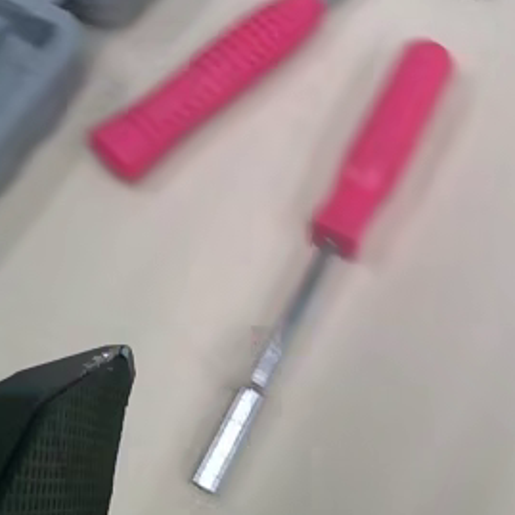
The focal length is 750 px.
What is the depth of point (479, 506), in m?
0.216
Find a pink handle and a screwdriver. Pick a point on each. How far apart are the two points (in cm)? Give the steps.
Pink handle: at (134, 140), depth ≈ 25.2 cm
Screwdriver: at (381, 150), depth ≈ 24.8 cm
Gap in the image plane ≈ 8.3 cm
Depth gap = 25.2 - 24.8 = 0.4 cm
Straight-line distance = √(gap in the image plane² + depth gap²) = √(8.3² + 0.4²) = 8.3 cm
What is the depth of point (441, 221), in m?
0.254
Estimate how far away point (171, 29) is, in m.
0.284
